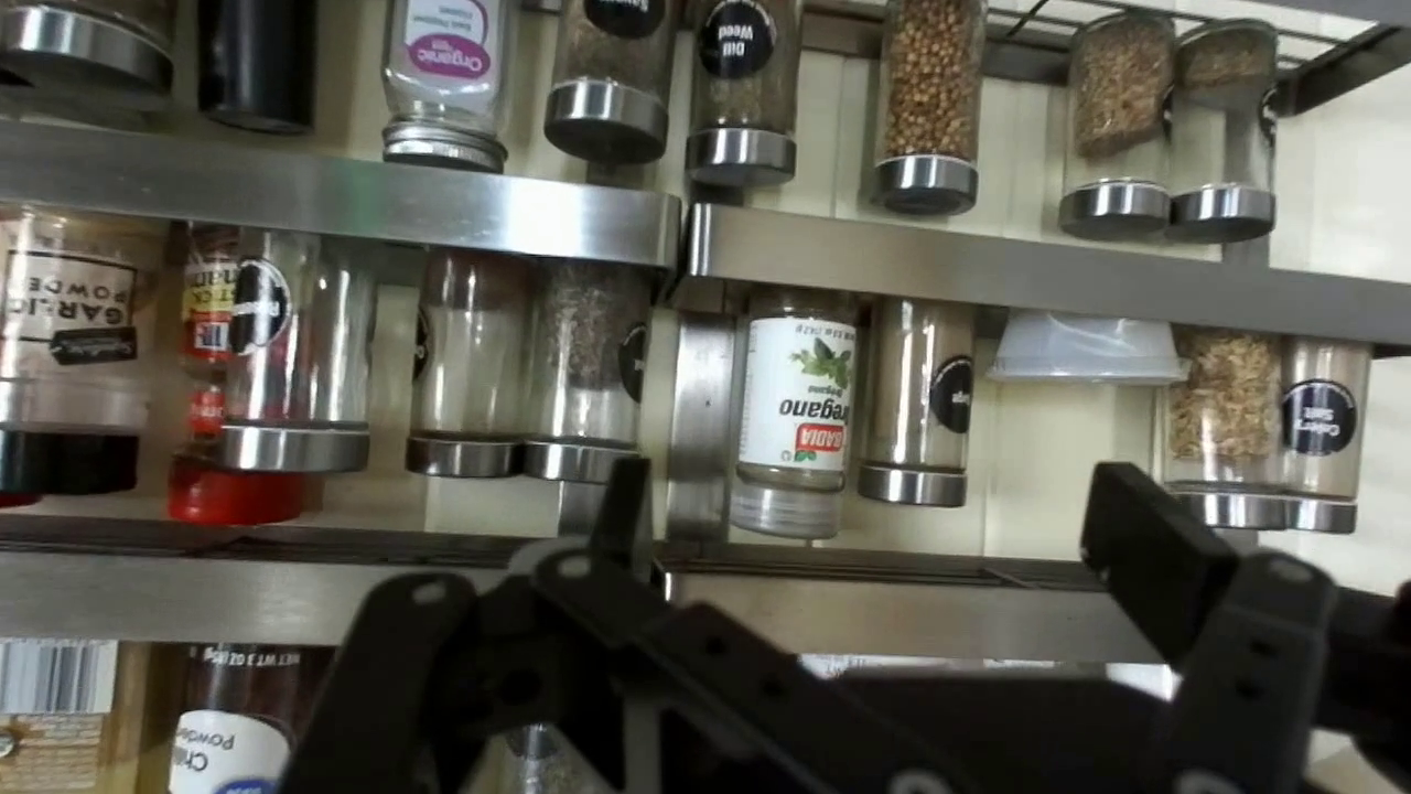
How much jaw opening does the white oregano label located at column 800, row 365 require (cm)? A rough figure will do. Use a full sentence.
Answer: The white oregano label located at column 800, row 365 is approximately 4 centimeters in width.
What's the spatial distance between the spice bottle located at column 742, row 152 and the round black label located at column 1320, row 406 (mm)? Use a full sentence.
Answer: The actual distance between the spice bottle located at column 742, row 152 and the round black label located at column 1320, row 406 is close to 250 millimeters.
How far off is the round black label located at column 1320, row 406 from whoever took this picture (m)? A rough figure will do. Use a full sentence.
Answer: Relative to the camera, the round black label located at column 1320, row 406 sits at a depth of 0.32 meters.
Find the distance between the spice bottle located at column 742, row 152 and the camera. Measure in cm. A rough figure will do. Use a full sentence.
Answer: In this image, the depth of the spice bottle located at column 742, row 152 is roughly 31 centimeters.
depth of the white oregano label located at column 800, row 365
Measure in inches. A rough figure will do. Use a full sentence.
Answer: Relative to the camera, the white oregano label located at column 800, row 365 sits at a depth of 12 inches.
